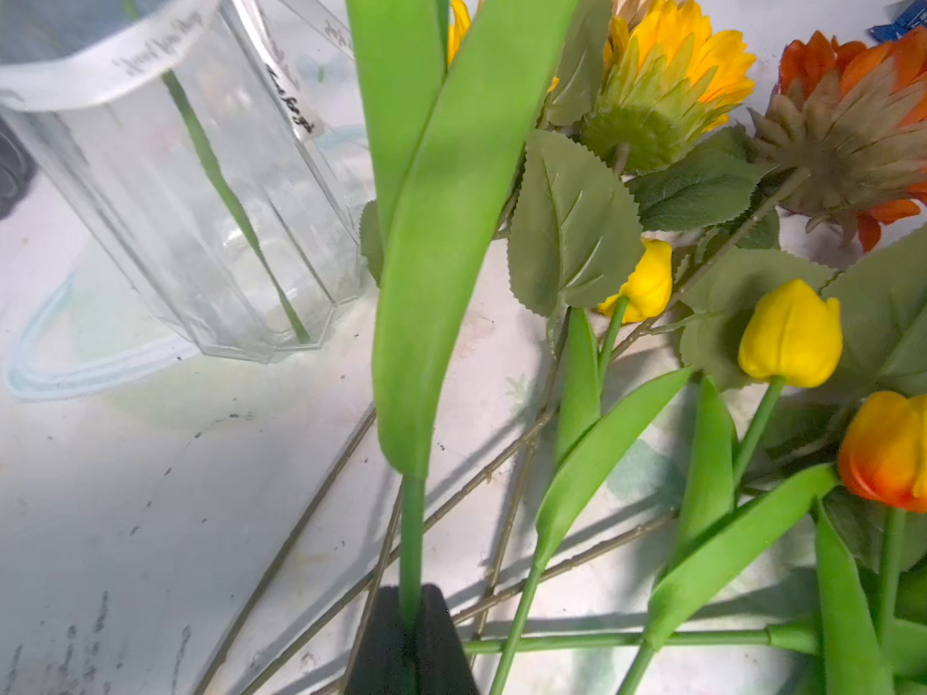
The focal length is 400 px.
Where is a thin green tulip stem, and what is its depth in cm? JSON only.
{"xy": [774, 391], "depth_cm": 16.8}
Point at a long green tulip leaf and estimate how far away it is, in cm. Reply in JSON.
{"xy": [592, 461], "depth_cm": 17.6}
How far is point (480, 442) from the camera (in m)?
0.20
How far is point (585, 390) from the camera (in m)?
0.18
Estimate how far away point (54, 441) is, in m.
0.21
